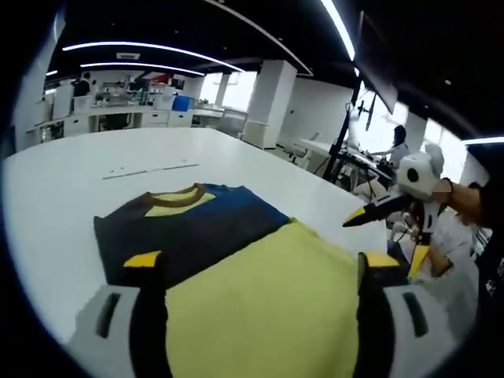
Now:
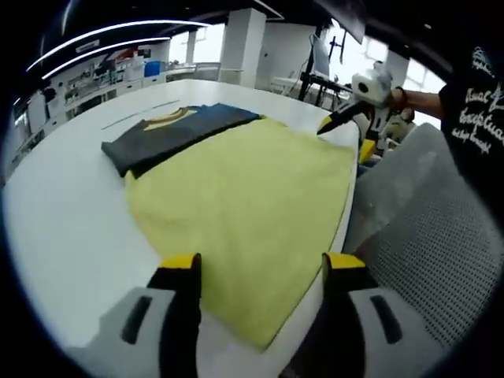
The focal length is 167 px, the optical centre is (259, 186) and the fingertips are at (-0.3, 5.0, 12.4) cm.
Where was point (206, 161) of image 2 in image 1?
[221, 308]
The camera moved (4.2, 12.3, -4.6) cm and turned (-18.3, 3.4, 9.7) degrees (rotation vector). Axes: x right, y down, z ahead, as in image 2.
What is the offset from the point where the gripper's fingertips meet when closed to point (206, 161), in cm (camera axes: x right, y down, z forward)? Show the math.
Match in image 1: (221, 308)
Lens distortion: too large to triangulate
Depth by eye ≈ 22.3 cm
Right of the camera ≈ -7.4 cm
Down from the camera ≈ -3.4 cm
From the fingertips = (right, down, depth) - fingertips = (-7.4, -3.4, 22.3) - (-0.3, 5.0, 12.4) = (-7.1, -8.4, 9.9) cm
Between the fingers? no
